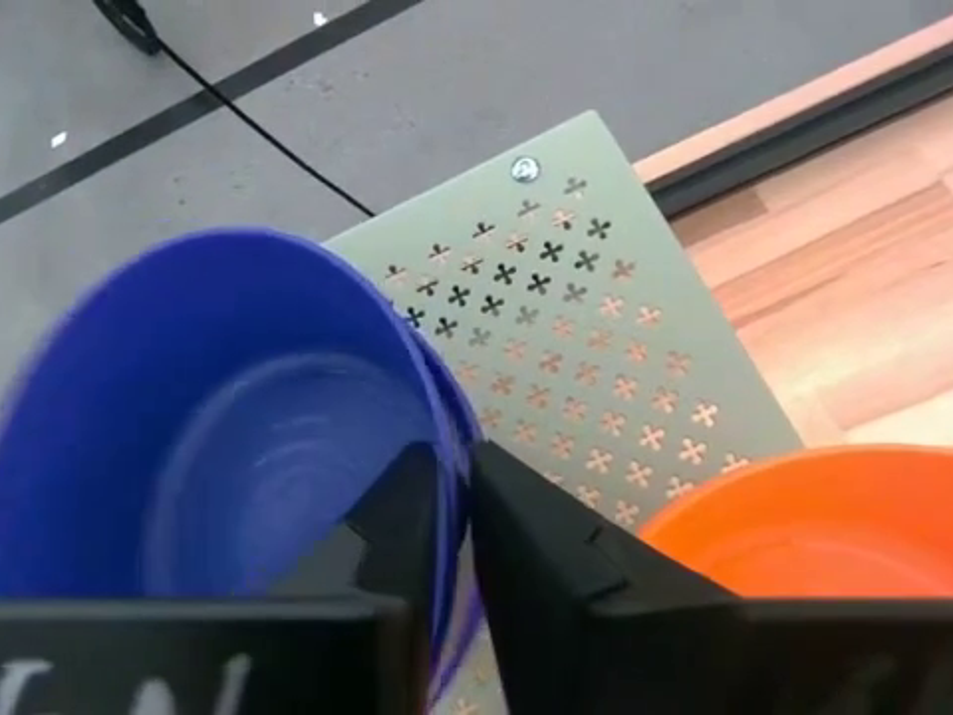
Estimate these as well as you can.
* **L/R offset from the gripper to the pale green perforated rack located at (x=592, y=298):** 5.0 centimetres to the right
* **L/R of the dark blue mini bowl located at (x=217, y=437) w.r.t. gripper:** left
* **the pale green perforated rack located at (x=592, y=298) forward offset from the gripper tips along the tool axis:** 9.9 centimetres
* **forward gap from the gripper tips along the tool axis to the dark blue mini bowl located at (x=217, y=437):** 5.4 centimetres
